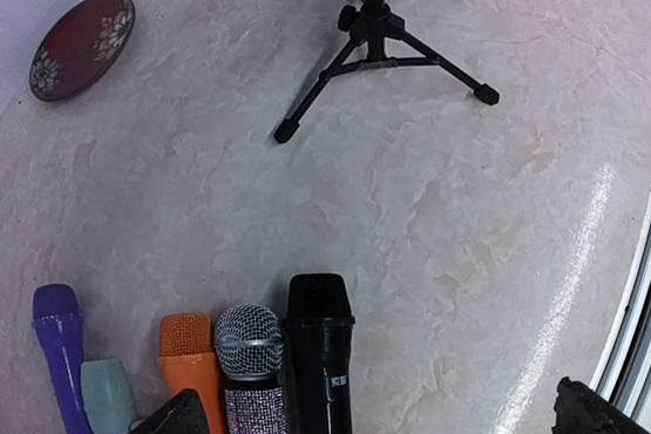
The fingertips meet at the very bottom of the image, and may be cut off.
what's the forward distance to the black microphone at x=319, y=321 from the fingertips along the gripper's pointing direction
About 134 mm.
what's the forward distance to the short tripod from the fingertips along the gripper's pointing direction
About 271 mm.
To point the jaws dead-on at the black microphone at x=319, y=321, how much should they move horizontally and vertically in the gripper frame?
Left: 36 mm and down: 88 mm.
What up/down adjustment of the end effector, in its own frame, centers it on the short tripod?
Up: 82 mm.
